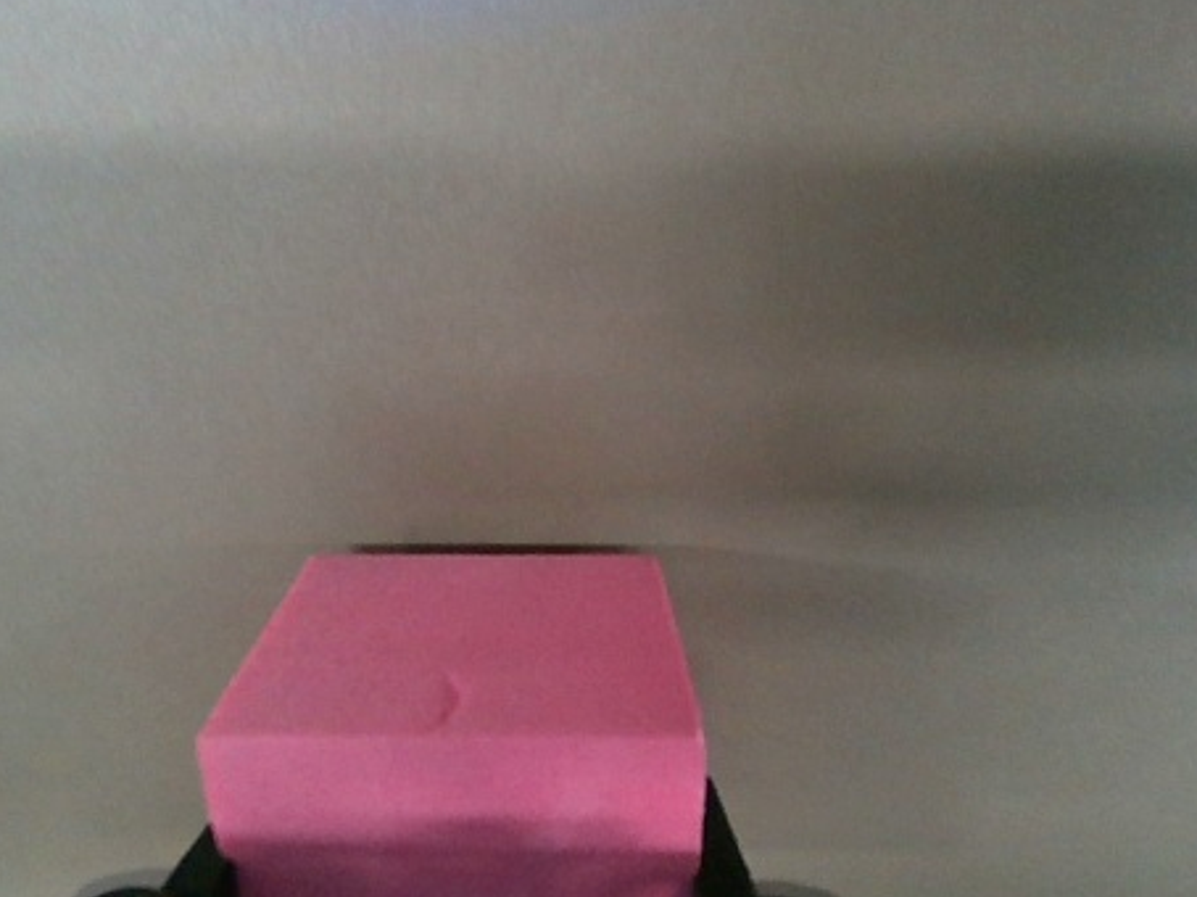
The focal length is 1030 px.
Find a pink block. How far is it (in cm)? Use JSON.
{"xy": [449, 745], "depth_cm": 11.8}
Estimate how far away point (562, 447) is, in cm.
17.2
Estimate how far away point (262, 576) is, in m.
0.18
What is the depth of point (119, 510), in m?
0.18
